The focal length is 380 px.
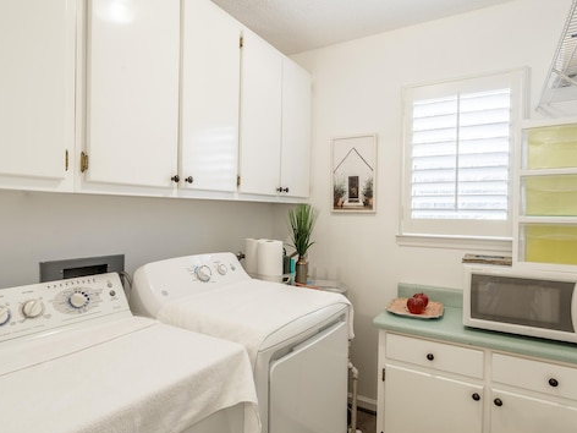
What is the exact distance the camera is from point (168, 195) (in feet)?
5.17

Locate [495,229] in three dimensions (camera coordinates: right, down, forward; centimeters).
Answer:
(116, 7, 221)

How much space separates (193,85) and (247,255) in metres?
1.02

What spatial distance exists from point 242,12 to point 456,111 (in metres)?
1.41

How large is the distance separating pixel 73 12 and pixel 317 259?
6.79 ft

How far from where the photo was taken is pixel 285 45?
2.76m

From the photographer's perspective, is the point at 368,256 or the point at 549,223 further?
the point at 368,256

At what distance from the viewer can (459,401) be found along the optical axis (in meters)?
1.84

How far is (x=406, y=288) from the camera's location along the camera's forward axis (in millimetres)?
2432

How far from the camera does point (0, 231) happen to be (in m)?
1.33

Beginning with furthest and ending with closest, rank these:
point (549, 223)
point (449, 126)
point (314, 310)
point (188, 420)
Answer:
point (449, 126)
point (549, 223)
point (314, 310)
point (188, 420)

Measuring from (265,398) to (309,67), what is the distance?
7.75ft

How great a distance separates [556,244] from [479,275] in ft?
1.17

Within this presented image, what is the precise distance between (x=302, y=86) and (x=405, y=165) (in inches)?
34.3

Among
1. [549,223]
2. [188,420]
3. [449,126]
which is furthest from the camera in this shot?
[449,126]

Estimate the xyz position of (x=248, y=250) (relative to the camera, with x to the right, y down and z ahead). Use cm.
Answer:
(-24, 20, 224)

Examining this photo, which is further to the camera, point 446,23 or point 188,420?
point 446,23

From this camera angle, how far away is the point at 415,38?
2.47 meters

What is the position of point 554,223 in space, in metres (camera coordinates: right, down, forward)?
(1.21, 0.03, 1.80)

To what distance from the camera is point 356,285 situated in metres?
2.63

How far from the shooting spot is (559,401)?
5.46 feet

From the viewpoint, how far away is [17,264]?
1.37 m

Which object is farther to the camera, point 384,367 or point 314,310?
point 384,367
